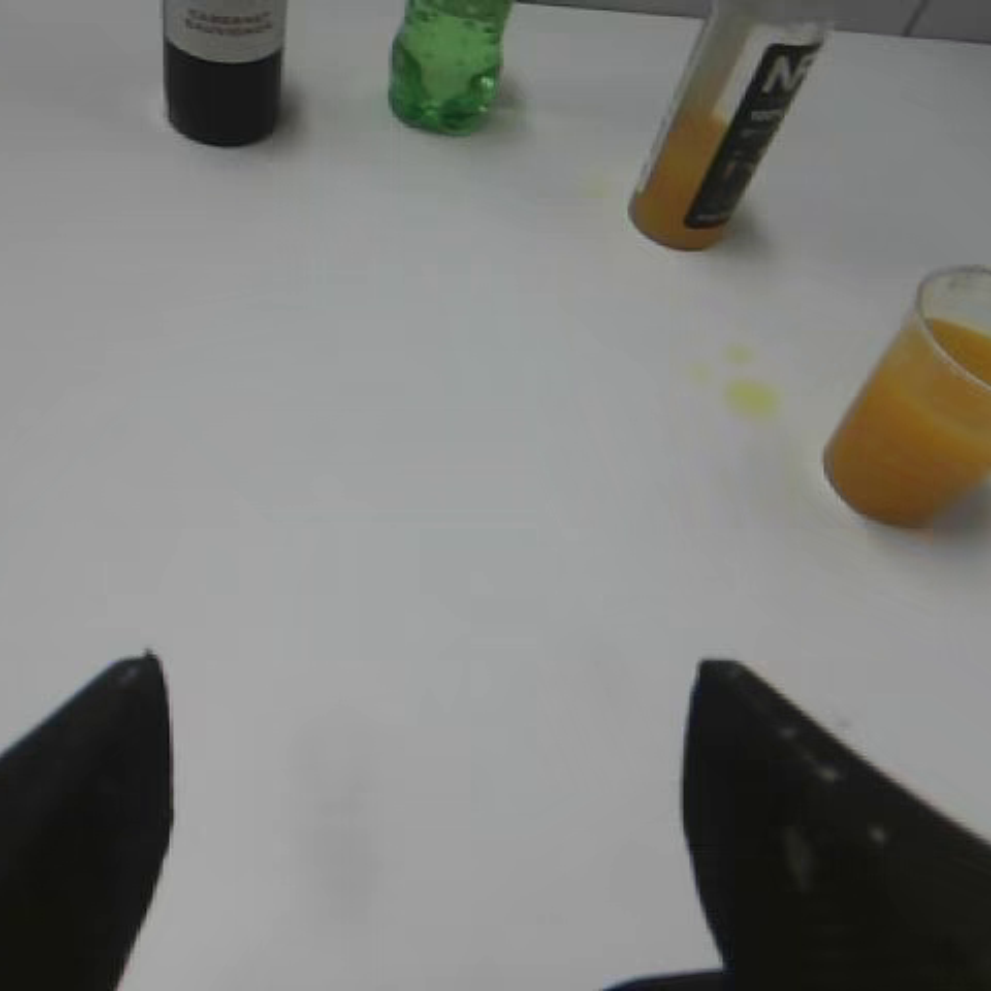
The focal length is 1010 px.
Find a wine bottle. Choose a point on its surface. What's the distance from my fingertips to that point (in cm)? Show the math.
Where the fingertips would meet: pixel (428, 739), depth ≈ 12.0 cm
Wine bottle: pixel (224, 42), depth ≈ 46.7 cm
Forward = object depth - fingertip depth = 46.7 - 12.0 = 34.7 cm
Right of the fingertips ≈ -8.7 cm
Down from the fingertips ≈ -22.6 cm
Distance = √(forward² + right² + down²) = √(34.7² + (-8.7)² + (-22.6)²) = 42.3 cm
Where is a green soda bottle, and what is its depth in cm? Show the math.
Position in the image: (449, 42)
Edges: (394, 52), (498, 70)
Size in the image = √((498 - 394)² + (70 - 52)²) = 106 px
True size ≈ 5.3 cm
Distance from the camera = focal length · true size / size in the image = 1010 · 5.3 / 106 = 50.5 cm
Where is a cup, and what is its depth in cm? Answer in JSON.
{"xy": [967, 387], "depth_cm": 34.7}
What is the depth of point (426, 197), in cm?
50.1
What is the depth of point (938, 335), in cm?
38.3
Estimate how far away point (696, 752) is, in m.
0.114
